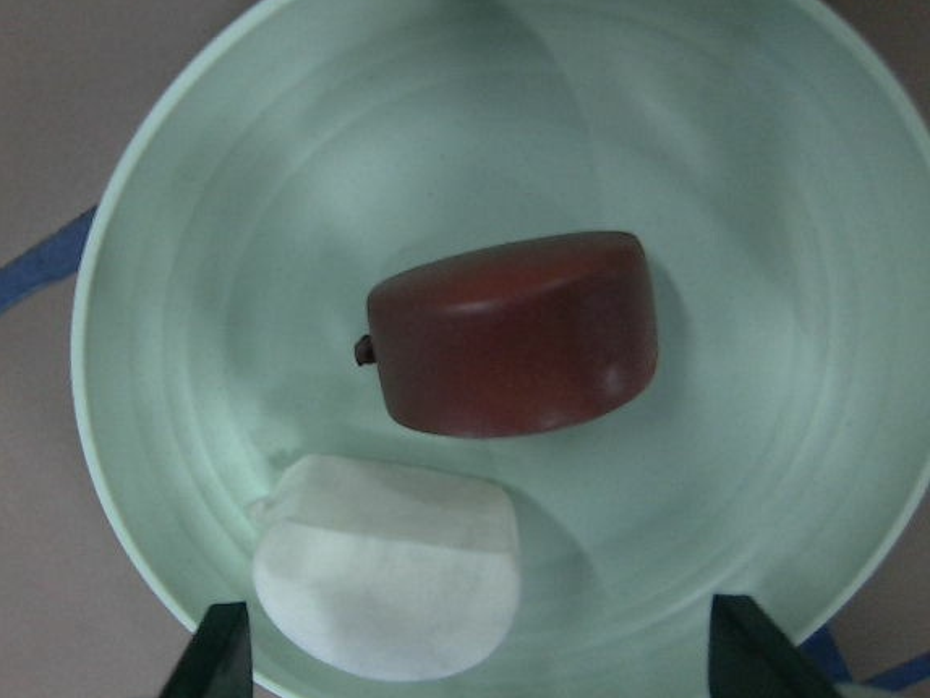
<question>Between the reddish-brown loaf-shaped bun located at [516, 332] and the small white rounded bun located at [388, 569], which lies closer to the gripper fingers?</question>
<answer>The small white rounded bun.</answer>
